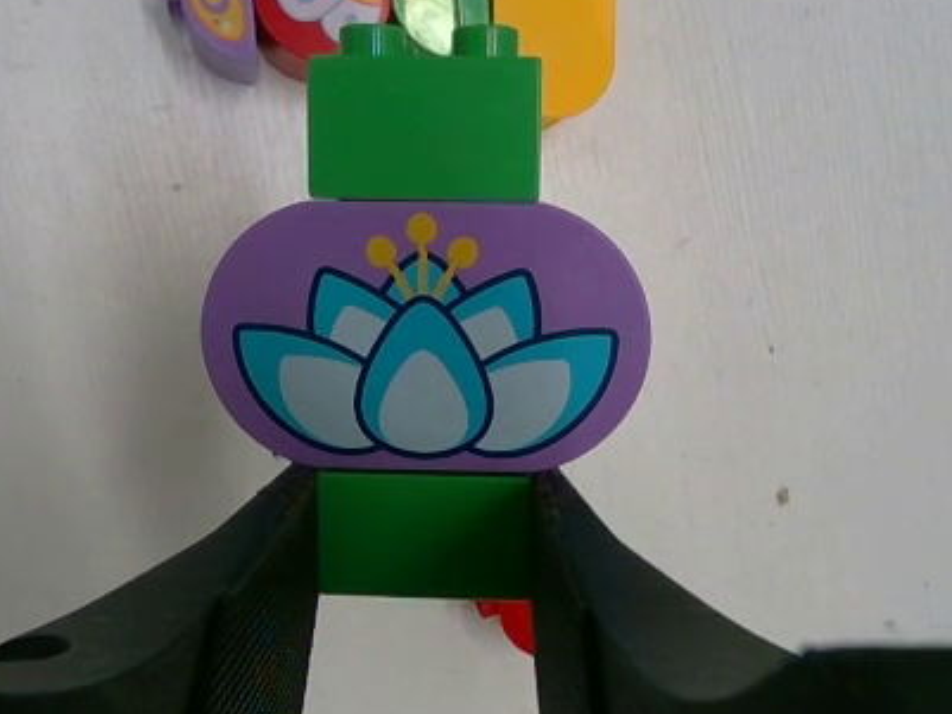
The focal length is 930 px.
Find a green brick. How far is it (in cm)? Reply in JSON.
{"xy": [400, 534], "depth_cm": 13.6}
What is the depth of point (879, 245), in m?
0.346
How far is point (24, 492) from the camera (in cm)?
28.2
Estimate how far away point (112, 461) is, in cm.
28.8
